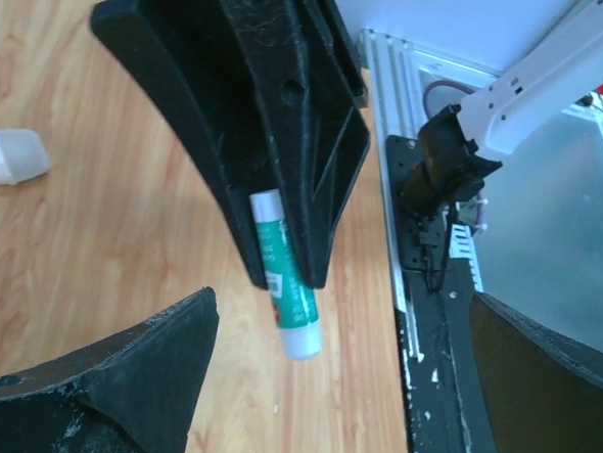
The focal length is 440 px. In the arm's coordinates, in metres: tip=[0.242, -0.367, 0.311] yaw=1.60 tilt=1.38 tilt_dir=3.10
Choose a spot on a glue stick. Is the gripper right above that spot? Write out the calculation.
Glue stick: pixel (294, 307)
Where the gripper would land: (303, 339)
Offset right in the image ≈ -0.007 m
Offset up in the image ≈ 0.011 m
Image right, in the arm's axes = (cos(yaw), sin(yaw)) = (cos(1.60), sin(1.60)) = (-0.029, 1.000)
Image up, in the arm's axes = (-sin(yaw), cos(yaw)) = (-1.000, -0.029)
Move = offset right · image right + offset up · image up = -0.007 · (-0.029, 1.000) + 0.011 · (-1.000, -0.029) = (-0.011, -0.007) m
Target = tip + move = (0.242, -0.367) + (-0.011, -0.007) = (0.231, -0.374) m
Distance to move = √((-0.011)² + (-0.007)²) = 0.013 m
Lined up (within 0.02 m)? 0.013 < 0.02, so yes
